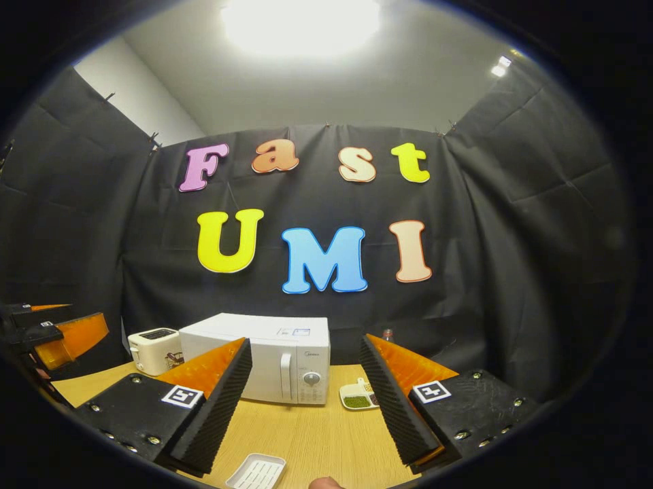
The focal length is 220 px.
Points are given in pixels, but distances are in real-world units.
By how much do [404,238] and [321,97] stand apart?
1.958 meters

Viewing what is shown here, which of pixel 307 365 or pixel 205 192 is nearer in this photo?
pixel 307 365

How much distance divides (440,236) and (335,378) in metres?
0.791

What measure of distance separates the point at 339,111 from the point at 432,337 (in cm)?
247.1

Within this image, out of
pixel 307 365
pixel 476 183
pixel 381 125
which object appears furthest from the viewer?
pixel 381 125

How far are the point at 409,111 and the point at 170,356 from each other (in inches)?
111.22

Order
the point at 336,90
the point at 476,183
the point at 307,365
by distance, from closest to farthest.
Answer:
the point at 307,365, the point at 476,183, the point at 336,90

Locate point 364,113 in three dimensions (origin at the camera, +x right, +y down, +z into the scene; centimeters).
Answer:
(46.8, -165.0, 201.4)

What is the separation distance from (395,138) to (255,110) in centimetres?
180.9

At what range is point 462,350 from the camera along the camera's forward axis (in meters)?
0.741

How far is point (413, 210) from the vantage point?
940 mm

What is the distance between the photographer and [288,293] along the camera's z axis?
2.770 ft

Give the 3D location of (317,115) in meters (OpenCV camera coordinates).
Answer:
(-0.058, -1.666, 2.093)

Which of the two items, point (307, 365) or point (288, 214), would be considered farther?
point (288, 214)

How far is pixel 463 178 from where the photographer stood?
36.84 inches

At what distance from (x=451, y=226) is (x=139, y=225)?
158.2 cm

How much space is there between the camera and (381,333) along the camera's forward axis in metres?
0.811

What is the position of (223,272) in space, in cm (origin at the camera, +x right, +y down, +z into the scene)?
(-43.5, 13.6, 84.5)

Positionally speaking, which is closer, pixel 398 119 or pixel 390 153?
pixel 390 153

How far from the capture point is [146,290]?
0.785 metres

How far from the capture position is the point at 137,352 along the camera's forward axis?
1.372 feet

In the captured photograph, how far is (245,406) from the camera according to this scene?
1.309 ft

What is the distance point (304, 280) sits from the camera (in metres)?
0.860
